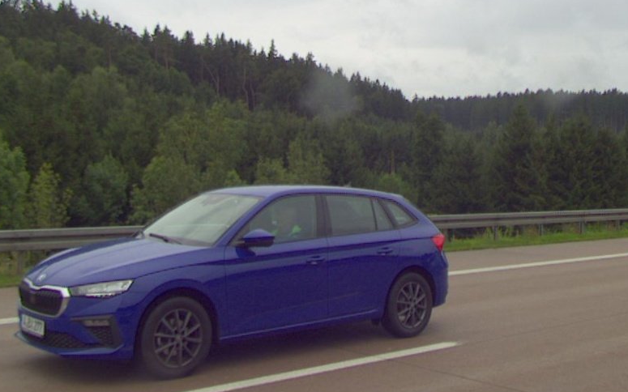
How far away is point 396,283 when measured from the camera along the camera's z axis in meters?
7.79

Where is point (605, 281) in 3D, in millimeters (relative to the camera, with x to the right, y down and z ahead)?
(4379, 1233, 12086)

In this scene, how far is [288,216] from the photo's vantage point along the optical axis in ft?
23.3

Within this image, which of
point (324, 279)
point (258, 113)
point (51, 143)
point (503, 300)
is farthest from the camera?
point (258, 113)

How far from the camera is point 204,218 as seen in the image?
8192 millimetres

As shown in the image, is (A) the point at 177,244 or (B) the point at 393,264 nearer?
(A) the point at 177,244

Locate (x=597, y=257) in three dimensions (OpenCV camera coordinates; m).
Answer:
(5.59, 1.16, 15.85)

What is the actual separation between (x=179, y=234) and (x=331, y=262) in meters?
1.59

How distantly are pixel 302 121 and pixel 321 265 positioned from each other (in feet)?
194

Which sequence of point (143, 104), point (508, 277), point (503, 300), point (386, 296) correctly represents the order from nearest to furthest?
point (386, 296)
point (503, 300)
point (508, 277)
point (143, 104)

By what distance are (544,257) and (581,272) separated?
2550mm

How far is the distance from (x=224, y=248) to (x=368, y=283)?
1.53 metres

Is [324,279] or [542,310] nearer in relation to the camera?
[324,279]

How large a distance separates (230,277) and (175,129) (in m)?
35.2

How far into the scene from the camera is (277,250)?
22.6ft

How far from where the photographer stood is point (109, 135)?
197 ft

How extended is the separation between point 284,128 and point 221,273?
58097 mm

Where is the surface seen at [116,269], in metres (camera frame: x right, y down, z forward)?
(-1.69, 0.60, 6.93)

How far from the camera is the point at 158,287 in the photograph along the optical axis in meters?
6.50

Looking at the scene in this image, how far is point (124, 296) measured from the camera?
669cm

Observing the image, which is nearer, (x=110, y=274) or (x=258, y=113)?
(x=110, y=274)

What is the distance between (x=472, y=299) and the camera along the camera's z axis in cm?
1026

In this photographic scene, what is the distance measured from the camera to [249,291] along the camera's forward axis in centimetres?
665
